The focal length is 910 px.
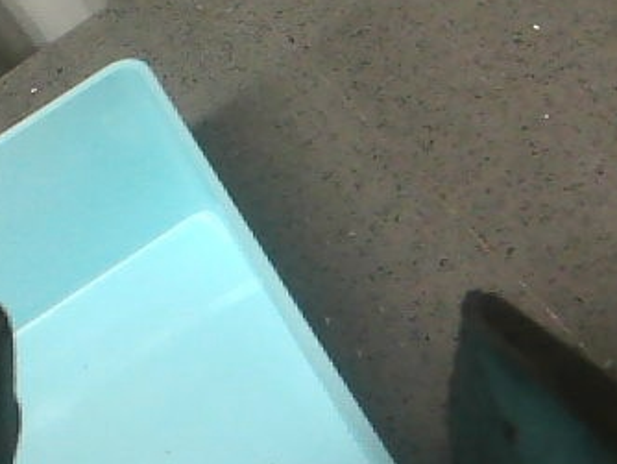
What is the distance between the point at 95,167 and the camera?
1.243 ft

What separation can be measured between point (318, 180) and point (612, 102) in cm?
13.4

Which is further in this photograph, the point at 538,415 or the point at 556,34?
the point at 556,34

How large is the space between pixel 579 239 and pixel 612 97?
74 millimetres

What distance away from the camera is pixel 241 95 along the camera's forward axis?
0.477 metres

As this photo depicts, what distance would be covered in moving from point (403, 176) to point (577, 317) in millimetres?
99

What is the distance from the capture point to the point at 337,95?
45.9cm

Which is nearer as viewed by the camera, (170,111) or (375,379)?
(170,111)

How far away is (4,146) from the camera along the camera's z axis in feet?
1.145

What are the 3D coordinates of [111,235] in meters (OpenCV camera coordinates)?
(-0.090, 0.002, 0.414)

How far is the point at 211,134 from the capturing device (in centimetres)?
46.8

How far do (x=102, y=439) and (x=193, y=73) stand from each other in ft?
0.677

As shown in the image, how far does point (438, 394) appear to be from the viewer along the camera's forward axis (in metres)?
0.366

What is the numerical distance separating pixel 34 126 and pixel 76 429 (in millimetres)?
133

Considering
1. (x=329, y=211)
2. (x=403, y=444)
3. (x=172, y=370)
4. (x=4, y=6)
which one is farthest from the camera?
(x=4, y=6)

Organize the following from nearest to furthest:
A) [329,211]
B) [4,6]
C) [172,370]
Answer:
[172,370]
[329,211]
[4,6]

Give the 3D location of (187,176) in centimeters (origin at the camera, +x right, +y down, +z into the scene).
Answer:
(-5.4, -2.5, 40.4)

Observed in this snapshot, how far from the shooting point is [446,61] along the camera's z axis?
45.1 cm

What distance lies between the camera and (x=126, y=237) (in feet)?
1.373

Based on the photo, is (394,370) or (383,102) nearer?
(394,370)

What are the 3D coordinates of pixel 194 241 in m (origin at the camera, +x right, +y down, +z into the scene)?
(-0.053, 0.004, 0.424)

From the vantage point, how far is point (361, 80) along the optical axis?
0.459 m
